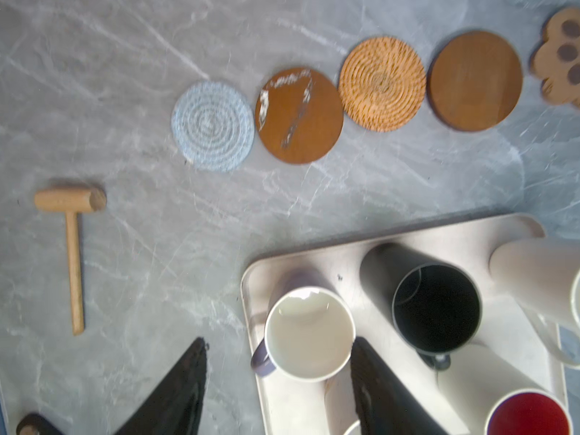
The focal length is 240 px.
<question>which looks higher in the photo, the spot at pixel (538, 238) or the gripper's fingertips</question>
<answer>the spot at pixel (538, 238)</answer>
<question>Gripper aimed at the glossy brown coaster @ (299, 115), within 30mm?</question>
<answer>no</answer>
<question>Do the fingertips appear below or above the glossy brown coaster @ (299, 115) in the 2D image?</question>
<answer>below</answer>
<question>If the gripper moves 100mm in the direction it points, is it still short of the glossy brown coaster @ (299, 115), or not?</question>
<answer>yes</answer>
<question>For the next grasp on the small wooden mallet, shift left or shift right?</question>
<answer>left</answer>
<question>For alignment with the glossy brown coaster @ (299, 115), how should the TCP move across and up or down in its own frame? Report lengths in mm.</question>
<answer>23 right / 53 up</answer>
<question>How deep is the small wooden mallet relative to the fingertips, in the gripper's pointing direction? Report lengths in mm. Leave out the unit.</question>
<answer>209</answer>
